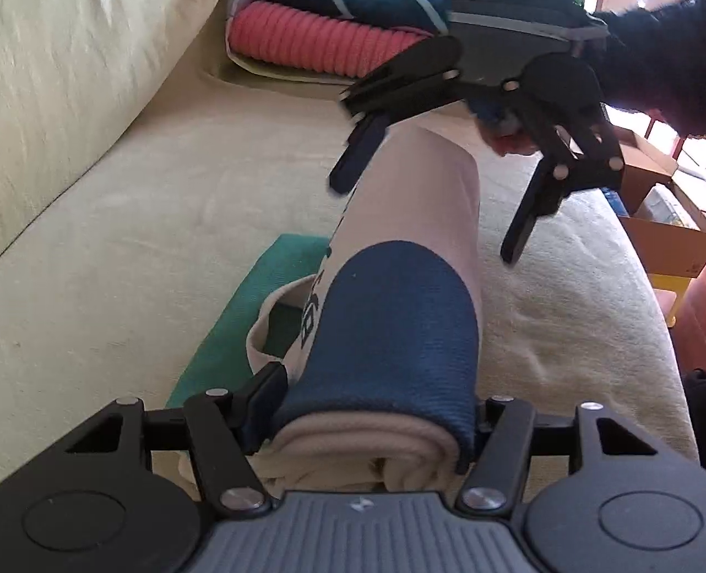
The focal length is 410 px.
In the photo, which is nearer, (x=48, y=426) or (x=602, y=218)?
(x=48, y=426)

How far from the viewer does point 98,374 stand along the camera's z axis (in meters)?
0.16

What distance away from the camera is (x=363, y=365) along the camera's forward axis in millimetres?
107

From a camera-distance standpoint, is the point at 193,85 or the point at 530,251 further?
the point at 193,85

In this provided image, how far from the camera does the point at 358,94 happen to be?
19.6cm

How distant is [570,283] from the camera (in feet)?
0.78

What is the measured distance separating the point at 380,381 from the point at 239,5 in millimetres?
551

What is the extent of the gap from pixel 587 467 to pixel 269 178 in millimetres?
278

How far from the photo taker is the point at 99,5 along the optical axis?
24.4 cm

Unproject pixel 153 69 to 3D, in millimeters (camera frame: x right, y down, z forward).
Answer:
(-208, -224, 349)

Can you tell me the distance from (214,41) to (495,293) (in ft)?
1.60

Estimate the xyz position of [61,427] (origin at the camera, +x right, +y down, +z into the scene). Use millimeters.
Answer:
(-126, 60, 137)

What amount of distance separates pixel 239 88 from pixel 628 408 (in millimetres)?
504

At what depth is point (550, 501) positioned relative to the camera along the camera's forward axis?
0.06 metres

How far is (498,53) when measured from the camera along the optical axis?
164mm

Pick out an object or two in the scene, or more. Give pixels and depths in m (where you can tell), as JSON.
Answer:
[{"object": "green cloth", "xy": [246, 297]}, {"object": "white shopping bag", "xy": [418, 200]}, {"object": "open cardboard box", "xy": [672, 233], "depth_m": 0.562}, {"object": "sofa backrest", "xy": [59, 61]}]

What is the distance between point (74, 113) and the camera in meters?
0.26

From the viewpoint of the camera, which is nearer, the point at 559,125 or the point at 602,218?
the point at 559,125
